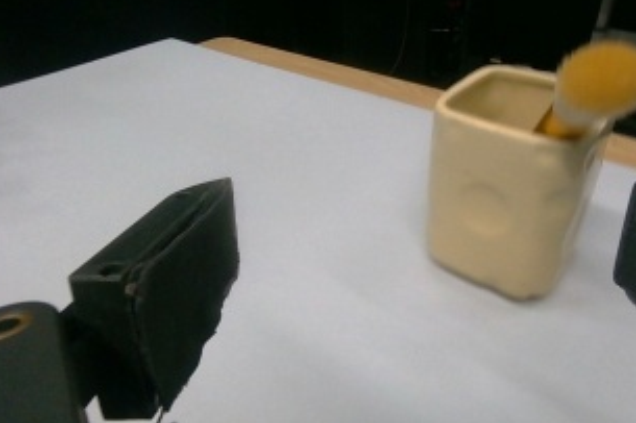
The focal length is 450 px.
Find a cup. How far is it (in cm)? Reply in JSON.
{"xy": [507, 184], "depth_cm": 22.9}
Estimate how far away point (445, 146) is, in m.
0.242
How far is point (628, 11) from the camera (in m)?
1.705
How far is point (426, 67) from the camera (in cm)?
174.3
